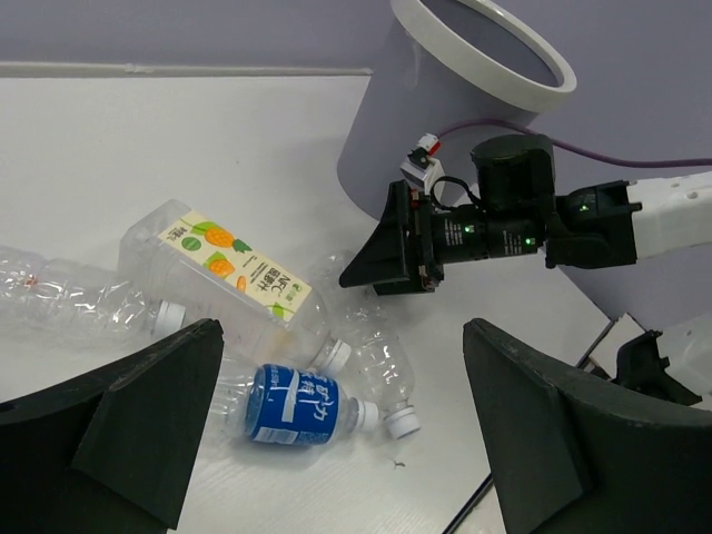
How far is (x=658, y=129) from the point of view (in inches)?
26.36

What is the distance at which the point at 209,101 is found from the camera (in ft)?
2.13

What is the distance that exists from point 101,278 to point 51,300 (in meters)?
0.04

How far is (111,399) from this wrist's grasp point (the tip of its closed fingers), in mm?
79

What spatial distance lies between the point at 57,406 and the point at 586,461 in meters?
0.09

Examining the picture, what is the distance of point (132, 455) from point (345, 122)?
29.74 inches

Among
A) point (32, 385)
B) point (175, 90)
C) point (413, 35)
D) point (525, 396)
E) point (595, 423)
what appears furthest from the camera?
point (175, 90)

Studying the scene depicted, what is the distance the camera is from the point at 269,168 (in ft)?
2.02

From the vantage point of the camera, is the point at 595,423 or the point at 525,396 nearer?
the point at 595,423

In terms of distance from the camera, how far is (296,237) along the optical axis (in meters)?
0.56

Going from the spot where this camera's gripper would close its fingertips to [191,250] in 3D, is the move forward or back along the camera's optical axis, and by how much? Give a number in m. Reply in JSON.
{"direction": "forward", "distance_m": 0.229}

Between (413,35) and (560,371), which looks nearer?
(560,371)

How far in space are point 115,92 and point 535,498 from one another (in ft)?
2.20

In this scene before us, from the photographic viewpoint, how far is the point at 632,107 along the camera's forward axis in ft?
2.24

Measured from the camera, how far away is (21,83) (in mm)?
513

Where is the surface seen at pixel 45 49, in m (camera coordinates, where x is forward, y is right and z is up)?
(0.559, -0.408, 0.290)

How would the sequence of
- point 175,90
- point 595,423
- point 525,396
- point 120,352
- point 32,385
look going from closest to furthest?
point 595,423 < point 525,396 < point 32,385 < point 120,352 < point 175,90

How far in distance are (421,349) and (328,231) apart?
197 mm

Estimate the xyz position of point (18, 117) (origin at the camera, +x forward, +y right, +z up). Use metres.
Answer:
(0.482, -0.381, 0.174)

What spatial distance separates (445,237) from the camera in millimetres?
453

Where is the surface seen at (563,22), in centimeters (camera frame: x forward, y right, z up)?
(71.4, 33.9, 41.6)

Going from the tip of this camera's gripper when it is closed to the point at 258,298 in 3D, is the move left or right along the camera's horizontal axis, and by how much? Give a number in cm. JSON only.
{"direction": "left", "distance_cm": 8.2}

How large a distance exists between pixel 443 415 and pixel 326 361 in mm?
167

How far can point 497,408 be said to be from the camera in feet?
0.36

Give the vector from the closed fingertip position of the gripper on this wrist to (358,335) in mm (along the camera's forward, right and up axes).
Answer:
(354, 5, -55)

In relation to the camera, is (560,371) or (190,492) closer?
(560,371)

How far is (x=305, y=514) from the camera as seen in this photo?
14.36 inches
